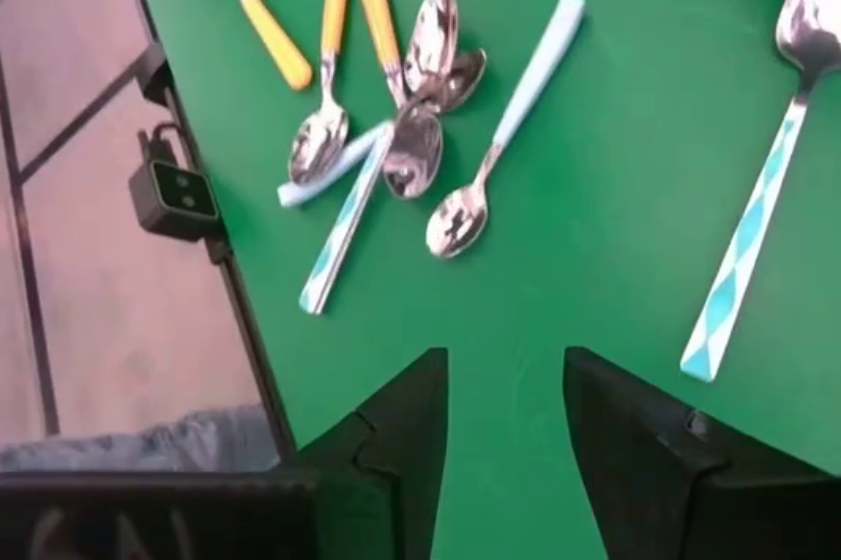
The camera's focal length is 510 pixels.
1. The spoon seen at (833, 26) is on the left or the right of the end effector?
Right
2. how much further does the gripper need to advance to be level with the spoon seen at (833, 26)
14.2 cm
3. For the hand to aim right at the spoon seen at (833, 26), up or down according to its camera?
Up
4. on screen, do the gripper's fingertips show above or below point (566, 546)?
Above
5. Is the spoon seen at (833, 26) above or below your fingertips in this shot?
Above
